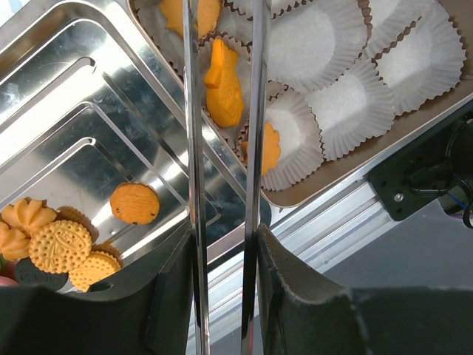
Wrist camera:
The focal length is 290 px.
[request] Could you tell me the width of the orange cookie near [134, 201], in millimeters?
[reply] 43 mm
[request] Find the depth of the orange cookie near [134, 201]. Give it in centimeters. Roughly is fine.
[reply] 26 cm
